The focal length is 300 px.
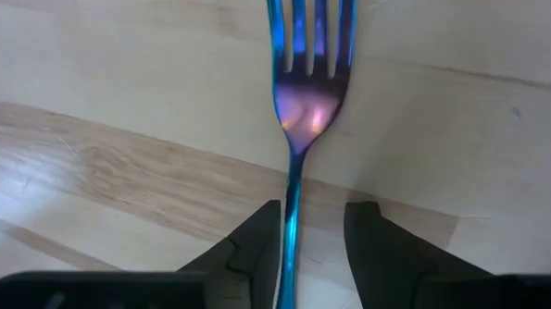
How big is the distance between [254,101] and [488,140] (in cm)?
6.1

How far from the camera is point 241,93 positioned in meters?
0.088

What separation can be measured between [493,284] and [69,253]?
163mm

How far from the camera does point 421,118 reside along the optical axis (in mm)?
73

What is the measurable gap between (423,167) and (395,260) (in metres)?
0.026

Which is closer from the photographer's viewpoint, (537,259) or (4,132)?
(537,259)

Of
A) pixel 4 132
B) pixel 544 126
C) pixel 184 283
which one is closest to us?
pixel 184 283

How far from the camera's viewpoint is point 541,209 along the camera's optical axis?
71mm

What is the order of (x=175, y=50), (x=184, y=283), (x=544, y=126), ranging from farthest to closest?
(x=175, y=50) > (x=544, y=126) > (x=184, y=283)

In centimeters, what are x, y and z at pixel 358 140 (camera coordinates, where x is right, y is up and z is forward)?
(2.3, 0.4, 8.1)

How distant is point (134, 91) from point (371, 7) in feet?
0.251

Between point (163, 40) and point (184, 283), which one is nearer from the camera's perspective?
point (184, 283)

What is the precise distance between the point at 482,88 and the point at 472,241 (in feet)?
0.136

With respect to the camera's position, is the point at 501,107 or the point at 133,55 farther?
the point at 133,55

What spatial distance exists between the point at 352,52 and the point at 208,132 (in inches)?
1.95

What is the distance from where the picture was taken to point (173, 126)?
0.100 meters

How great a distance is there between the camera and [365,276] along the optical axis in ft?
0.275

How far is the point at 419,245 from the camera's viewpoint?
0.224ft

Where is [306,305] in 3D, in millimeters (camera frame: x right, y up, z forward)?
(12, -58, 113)

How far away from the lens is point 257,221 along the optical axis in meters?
0.084

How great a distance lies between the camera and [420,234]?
0.277 ft

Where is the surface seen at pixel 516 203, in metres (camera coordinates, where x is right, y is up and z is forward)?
(0.060, -0.012, 0.072)

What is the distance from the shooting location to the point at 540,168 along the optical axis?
0.068 meters
